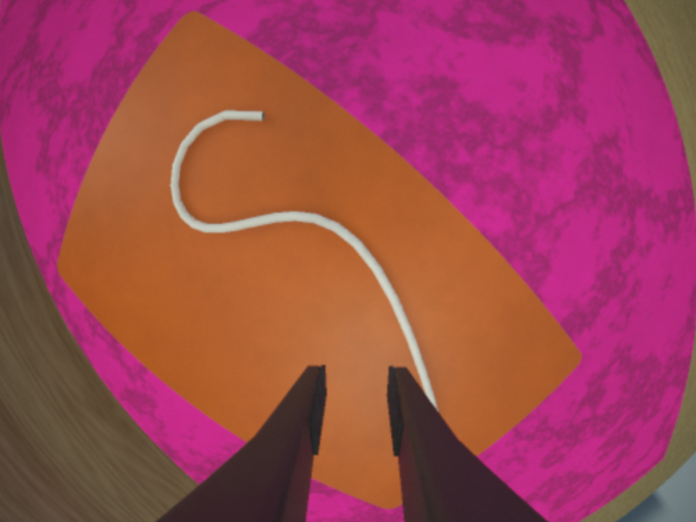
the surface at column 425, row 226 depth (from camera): 152 millimetres
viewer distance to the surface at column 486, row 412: 181 millimetres
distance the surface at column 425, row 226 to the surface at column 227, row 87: 130 millimetres
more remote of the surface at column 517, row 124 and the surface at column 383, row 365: the surface at column 383, row 365
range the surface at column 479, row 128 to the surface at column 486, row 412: 185 millimetres
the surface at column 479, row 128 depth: 139 millimetres
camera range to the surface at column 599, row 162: 138 millimetres
